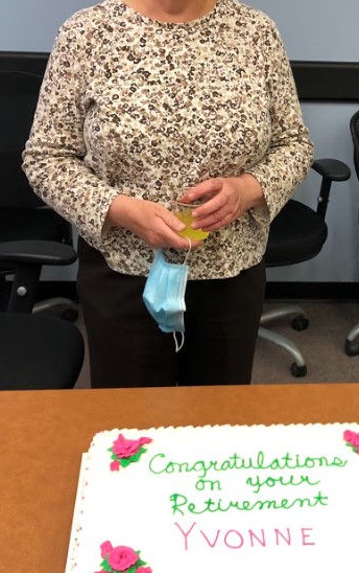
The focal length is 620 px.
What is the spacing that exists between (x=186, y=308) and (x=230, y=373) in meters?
0.21

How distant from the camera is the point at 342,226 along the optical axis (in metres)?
2.88

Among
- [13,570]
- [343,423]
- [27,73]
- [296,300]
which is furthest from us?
[296,300]

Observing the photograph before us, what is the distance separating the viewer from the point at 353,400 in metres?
1.06

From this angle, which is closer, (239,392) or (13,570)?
(13,570)

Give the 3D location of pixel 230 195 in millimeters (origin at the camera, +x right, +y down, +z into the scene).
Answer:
(95, -170, 1148)

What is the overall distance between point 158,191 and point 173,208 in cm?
4

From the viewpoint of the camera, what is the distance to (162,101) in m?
1.16

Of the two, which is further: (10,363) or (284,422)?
(10,363)

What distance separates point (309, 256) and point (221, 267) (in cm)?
110

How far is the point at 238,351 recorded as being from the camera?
1408mm

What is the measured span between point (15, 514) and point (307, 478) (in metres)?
0.40

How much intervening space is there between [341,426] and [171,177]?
0.56 m

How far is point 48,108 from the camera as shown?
1.23 meters

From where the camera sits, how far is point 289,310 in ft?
9.11

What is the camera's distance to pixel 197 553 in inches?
29.2

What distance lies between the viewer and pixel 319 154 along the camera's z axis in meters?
2.70

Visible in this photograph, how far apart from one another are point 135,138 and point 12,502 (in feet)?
2.15

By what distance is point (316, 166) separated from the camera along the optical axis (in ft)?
7.99

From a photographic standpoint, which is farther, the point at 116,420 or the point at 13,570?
the point at 116,420

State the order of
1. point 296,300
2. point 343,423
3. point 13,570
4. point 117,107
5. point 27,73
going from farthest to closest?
point 296,300, point 27,73, point 117,107, point 343,423, point 13,570

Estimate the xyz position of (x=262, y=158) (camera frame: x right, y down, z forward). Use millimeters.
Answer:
(177, -272, 1304)

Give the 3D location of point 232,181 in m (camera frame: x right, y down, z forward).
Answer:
(0.10, -0.20, 1.17)
